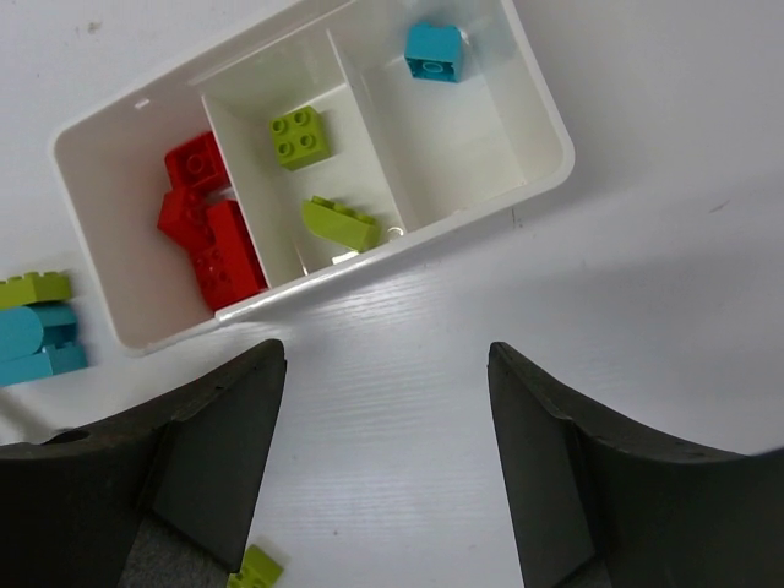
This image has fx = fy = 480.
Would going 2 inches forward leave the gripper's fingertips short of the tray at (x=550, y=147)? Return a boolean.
True

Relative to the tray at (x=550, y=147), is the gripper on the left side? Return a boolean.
True

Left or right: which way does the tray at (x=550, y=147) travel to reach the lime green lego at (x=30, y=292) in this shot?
Left.

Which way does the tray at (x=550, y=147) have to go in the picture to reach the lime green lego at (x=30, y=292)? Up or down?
Down.

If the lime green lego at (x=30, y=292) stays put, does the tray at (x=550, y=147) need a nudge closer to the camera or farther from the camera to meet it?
Farther.

